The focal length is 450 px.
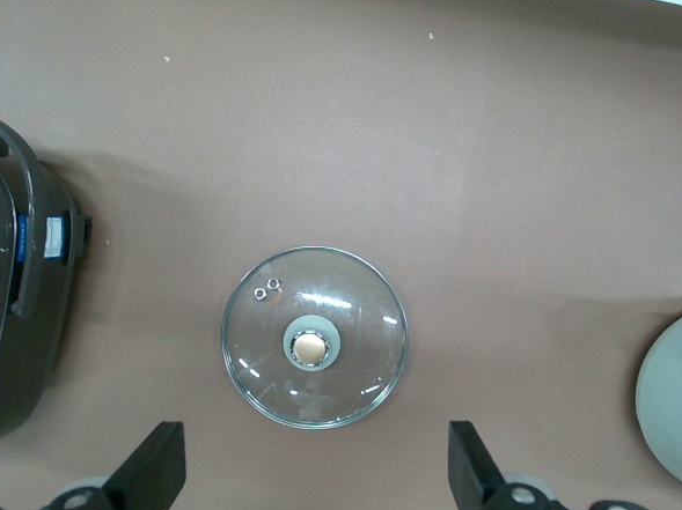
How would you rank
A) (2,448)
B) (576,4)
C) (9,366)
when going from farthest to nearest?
1. (2,448)
2. (576,4)
3. (9,366)

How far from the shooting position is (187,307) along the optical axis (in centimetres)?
58.9

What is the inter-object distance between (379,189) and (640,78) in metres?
0.362

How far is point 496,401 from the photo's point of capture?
0.585m

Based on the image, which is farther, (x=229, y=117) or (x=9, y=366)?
(x=229, y=117)

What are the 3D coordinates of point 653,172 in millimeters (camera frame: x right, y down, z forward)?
(403, -106, 571)

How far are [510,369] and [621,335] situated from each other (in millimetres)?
152

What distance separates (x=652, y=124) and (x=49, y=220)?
0.726 metres

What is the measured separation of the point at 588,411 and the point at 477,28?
0.519 meters

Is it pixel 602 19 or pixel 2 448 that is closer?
pixel 602 19

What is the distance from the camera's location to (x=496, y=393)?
58.5 cm

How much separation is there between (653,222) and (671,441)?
0.267 m

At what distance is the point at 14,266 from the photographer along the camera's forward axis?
439mm

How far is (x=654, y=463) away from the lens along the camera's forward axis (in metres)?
0.581

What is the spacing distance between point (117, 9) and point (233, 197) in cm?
27.9

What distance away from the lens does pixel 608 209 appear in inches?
22.58

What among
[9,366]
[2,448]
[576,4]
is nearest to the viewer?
[9,366]

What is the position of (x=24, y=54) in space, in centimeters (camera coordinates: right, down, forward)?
(-40.5, -25.7, 57.9)

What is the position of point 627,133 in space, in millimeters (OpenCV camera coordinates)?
(367, -156, 569)

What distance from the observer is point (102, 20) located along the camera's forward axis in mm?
576

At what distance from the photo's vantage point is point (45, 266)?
0.480 metres

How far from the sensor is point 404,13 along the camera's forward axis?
0.569m
